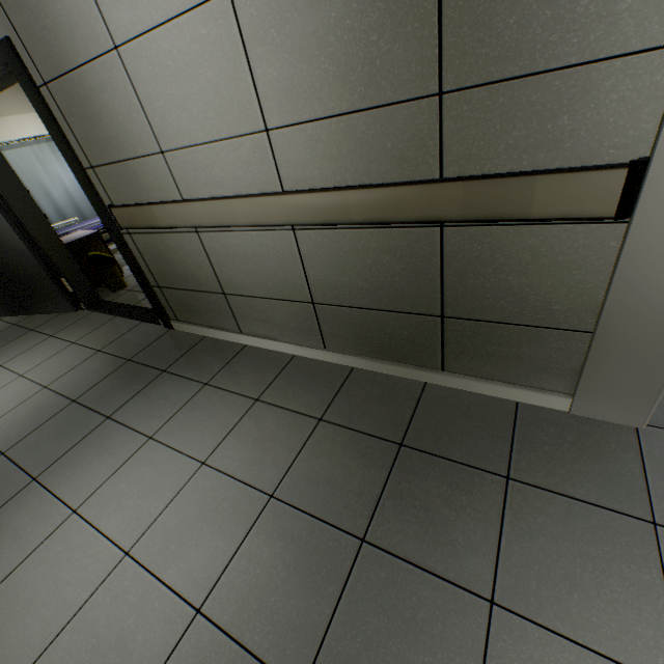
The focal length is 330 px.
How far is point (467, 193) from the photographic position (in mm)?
1306

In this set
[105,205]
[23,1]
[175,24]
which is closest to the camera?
[175,24]

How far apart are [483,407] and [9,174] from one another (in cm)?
472

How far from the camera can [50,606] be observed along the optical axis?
144 cm

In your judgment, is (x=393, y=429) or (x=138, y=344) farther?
(x=138, y=344)

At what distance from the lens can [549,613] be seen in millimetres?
1123

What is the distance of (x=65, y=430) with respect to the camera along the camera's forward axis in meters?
2.36

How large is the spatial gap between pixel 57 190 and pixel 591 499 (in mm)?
7803

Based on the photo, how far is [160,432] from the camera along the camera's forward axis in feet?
7.09

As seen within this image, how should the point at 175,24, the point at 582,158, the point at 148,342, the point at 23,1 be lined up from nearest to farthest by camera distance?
the point at 582,158
the point at 175,24
the point at 23,1
the point at 148,342

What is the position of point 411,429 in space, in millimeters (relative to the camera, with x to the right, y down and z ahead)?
(434, 530, 1813)

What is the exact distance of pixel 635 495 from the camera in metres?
1.35

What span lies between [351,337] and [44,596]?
1945mm

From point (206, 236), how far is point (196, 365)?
1.05 meters

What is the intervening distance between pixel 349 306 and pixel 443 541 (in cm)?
126

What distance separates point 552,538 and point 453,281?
1126 millimetres

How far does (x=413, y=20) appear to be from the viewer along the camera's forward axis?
1115 millimetres

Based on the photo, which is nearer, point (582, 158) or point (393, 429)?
point (582, 158)

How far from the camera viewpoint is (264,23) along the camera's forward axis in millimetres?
1328

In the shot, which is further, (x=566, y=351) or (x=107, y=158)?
(x=107, y=158)

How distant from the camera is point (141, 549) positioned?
157cm

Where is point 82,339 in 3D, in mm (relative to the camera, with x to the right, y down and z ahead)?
(-2597, 81, 3455)

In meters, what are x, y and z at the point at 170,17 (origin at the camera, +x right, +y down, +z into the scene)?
(-0.72, -1.41, 1.49)
